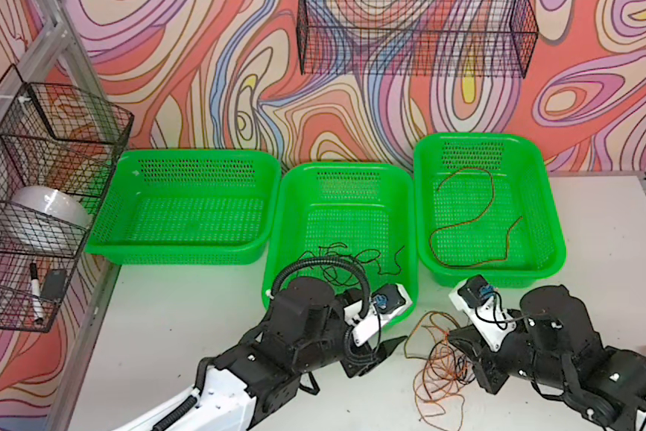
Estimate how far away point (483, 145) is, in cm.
121.0
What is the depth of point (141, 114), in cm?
114.2
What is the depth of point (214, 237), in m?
1.118
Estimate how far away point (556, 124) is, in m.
1.185
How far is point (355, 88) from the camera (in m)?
1.118
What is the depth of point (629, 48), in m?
1.056
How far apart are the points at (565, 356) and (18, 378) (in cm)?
81.2
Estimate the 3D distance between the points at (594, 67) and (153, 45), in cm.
85.3
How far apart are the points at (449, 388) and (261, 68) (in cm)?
70.0
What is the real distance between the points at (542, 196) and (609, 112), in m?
0.261
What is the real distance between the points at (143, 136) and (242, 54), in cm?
31.1
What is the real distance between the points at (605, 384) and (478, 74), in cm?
71.5
